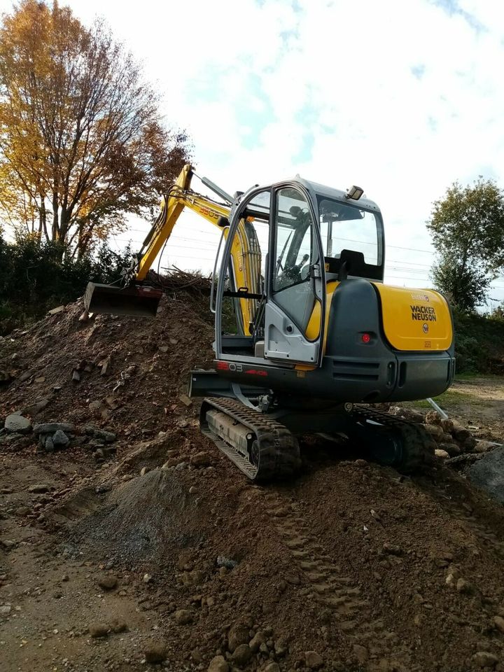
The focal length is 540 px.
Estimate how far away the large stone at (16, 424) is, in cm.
715.2
